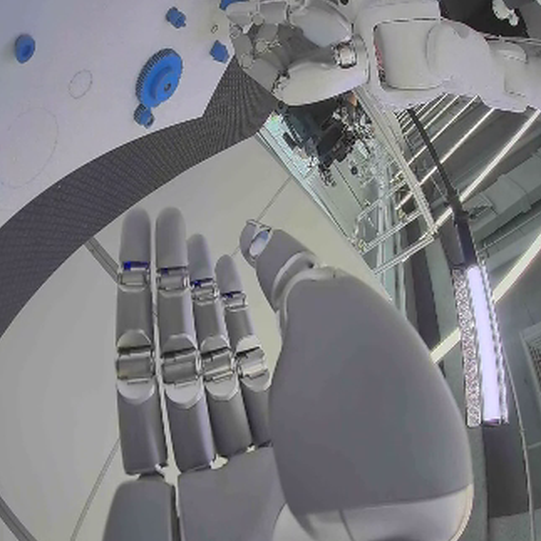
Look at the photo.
Between the point at 349,250 and the point at 483,342, the greater distance from the camera belongs to the point at 349,250.
Straight-line distance, the point at 349,250 to the point at 292,198: 457 mm.
When the point at 101,448 and the point at 479,290 are compared by camera distance, the farther is the point at 101,448.
The distance from the camera to the point at 114,461 comes out to 834 mm.
As the crow flies, the point at 114,461 to the point at 479,290 is 1613 mm.
